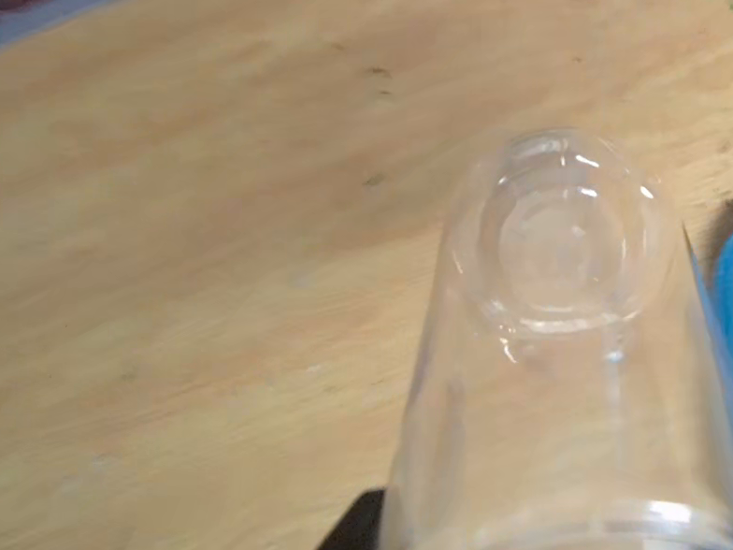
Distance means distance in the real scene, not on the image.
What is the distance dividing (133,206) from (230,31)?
0.334ft

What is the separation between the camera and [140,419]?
369mm

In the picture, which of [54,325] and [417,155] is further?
[54,325]

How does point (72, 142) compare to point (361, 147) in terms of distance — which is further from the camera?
point (72, 142)

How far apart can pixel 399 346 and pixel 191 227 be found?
131 millimetres

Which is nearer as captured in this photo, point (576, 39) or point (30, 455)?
point (576, 39)

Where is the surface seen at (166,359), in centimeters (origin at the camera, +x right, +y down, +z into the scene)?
(-8.9, 3.5, 36.8)

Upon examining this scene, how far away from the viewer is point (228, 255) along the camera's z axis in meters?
0.36

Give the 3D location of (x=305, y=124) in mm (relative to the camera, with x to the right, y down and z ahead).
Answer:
(-29, -75, 354)

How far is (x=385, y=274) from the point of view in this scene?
322 millimetres

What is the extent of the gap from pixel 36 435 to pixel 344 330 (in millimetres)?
163

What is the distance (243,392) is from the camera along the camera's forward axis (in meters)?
0.35

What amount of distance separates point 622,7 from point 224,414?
269 millimetres

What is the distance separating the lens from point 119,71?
1.352 ft

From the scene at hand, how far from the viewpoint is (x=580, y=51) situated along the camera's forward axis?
291 millimetres

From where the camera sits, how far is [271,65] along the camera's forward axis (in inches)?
14.51

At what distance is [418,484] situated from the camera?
8.2 cm

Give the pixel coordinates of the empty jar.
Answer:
(562,378)
